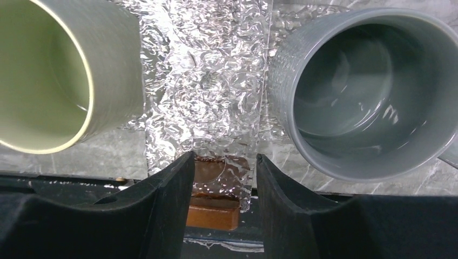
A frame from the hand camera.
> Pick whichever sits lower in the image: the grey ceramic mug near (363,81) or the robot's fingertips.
The robot's fingertips are lower in the image.
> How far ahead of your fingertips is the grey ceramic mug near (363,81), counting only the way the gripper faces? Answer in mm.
75 millimeters.
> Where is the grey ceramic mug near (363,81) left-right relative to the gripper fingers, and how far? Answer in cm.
For the grey ceramic mug near (363,81): 11.5 centimeters right.
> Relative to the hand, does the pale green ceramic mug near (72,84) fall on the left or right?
My answer: left.
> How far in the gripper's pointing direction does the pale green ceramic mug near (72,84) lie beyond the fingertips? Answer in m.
Roughly 0.081 meters.
